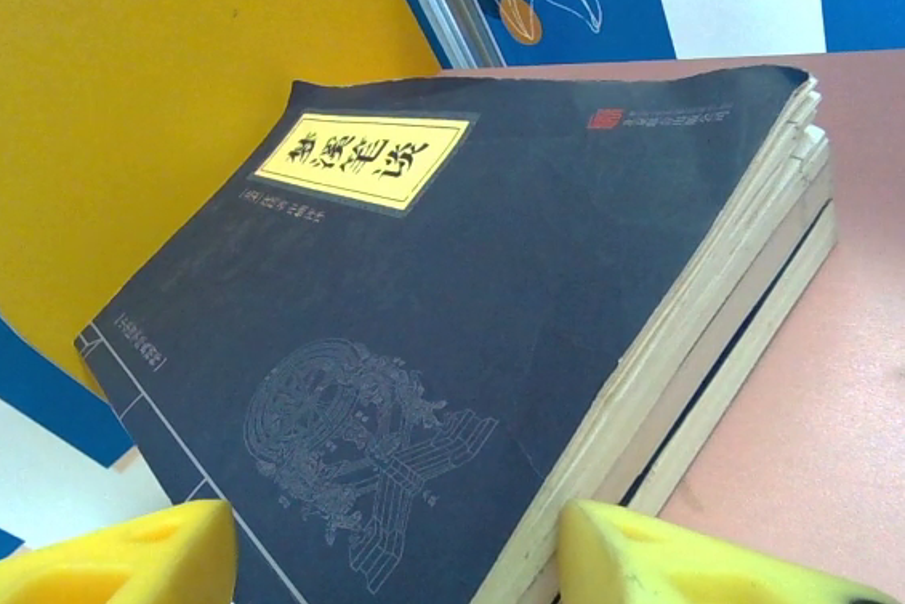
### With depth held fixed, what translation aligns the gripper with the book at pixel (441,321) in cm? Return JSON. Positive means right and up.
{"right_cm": 0.9, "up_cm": 1.1}

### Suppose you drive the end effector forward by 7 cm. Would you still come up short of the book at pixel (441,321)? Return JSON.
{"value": false}

